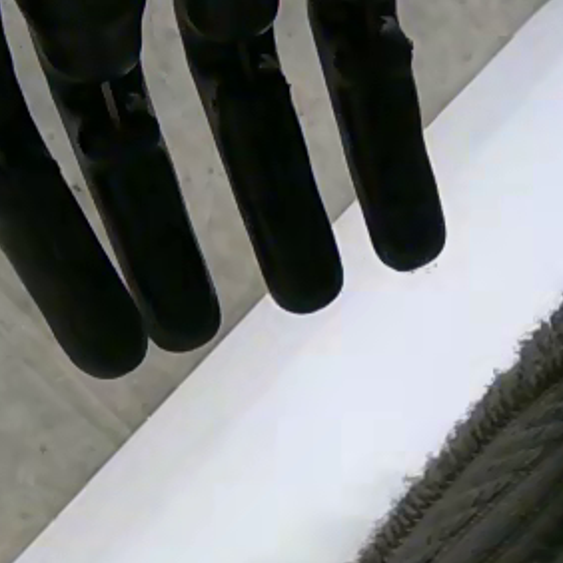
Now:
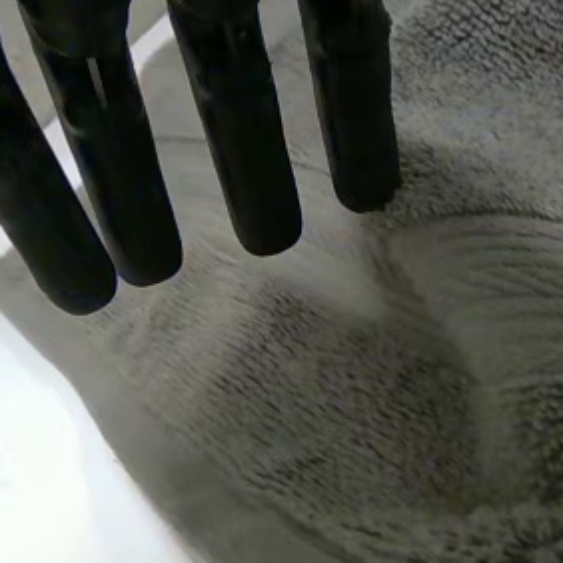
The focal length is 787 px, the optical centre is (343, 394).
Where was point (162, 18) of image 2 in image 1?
[91, 484]
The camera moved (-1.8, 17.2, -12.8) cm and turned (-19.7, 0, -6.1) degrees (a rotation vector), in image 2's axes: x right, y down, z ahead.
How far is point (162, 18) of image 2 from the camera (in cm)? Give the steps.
In image 1: (91, 484)
Lens distortion: small
With the camera's turn undone = (91, 484) rotated by (19.7, 0, 6.1) degrees = (91, 182)
Parallax in y = 182 - 18 = 164 px
Pixels from centre = 182 - 394 = -212 px
Depth = (focal length * move down - pixels from centre * move ahead) / parallax = (787 * 17.2 - (-212) * (-12.8)) / 164 = (13536.4 - 2713.6) / 164 = 10822.8 / 164 = 66.0 cm
